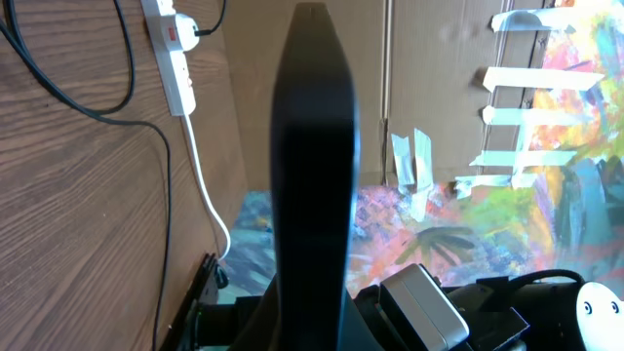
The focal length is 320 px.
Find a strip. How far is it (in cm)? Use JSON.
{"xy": [501, 76], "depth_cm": 88.6}
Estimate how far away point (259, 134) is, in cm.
95.9
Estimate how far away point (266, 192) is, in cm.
105.1
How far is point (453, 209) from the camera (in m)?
1.073
